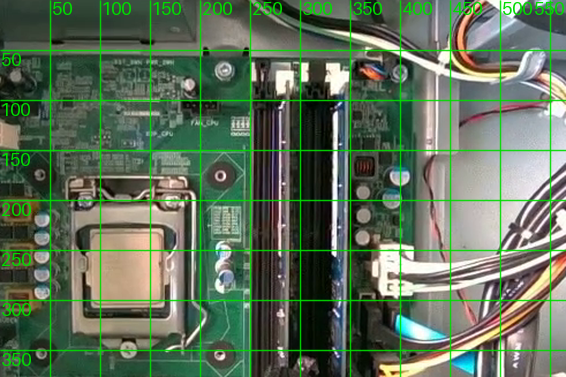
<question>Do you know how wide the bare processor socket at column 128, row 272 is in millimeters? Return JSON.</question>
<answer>{"value_mm": 31}</answer>
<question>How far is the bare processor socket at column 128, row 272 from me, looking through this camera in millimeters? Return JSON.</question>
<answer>{"value_mm": 186}</answer>
